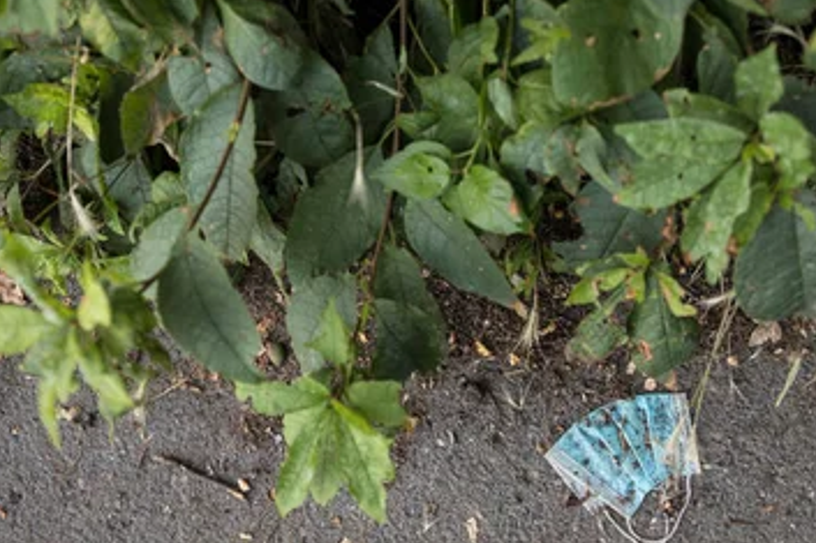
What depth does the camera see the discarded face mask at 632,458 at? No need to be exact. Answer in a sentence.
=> The discarded face mask at 632,458 lies at roughly 136 cm from the camera.
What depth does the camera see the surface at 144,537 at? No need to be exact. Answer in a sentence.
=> The surface at 144,537 lies at roughly 144 cm from the camera.
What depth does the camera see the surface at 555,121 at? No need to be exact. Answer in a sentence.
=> The surface at 555,121 lies at roughly 104 cm from the camera.
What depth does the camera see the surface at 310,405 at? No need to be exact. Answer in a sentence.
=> The surface at 310,405 lies at roughly 98 cm from the camera.
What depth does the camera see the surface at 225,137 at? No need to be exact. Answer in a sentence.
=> The surface at 225,137 lies at roughly 105 cm from the camera.
